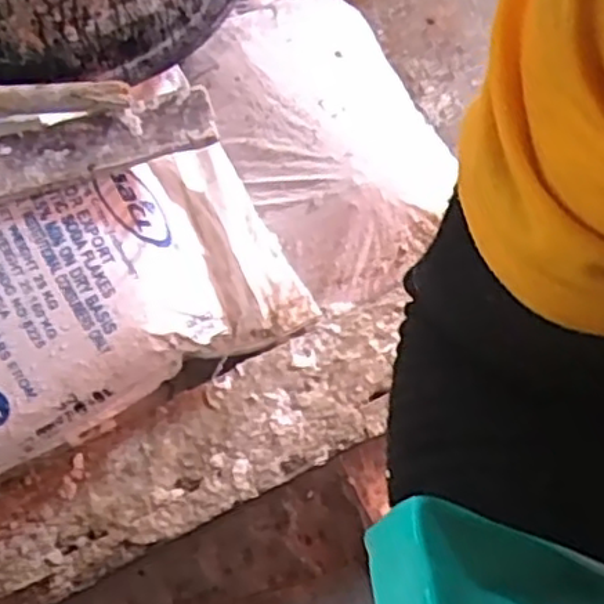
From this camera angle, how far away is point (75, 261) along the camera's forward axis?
93.1 cm

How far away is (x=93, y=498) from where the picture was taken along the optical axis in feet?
3.302

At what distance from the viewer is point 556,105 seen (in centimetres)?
23.2

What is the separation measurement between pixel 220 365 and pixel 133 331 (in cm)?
21.4

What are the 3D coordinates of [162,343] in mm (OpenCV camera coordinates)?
(-165, 48, 939)

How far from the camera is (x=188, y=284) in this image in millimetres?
991

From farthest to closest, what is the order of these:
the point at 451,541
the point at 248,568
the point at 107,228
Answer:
the point at 248,568, the point at 107,228, the point at 451,541

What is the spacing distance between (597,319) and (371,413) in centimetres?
85.5

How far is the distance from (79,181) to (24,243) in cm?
9.7

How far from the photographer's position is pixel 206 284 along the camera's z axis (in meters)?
1.019

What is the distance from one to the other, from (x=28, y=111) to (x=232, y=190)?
1.022ft

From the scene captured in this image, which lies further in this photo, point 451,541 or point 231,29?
point 231,29

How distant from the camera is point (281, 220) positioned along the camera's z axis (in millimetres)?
1136

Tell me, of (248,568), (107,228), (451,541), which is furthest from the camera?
(248,568)

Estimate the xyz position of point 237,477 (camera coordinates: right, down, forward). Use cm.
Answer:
(-8.5, 22.5, 103.9)

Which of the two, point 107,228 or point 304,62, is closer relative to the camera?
point 107,228

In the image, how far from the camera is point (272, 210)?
1141 millimetres

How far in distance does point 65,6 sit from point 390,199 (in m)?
0.506

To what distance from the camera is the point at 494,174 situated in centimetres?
26.0

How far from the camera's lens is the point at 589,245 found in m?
0.231

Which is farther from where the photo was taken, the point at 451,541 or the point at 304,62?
the point at 304,62

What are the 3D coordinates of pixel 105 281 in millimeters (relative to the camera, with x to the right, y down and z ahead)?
(-230, -25, 929)

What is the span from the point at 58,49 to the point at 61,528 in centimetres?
59.7
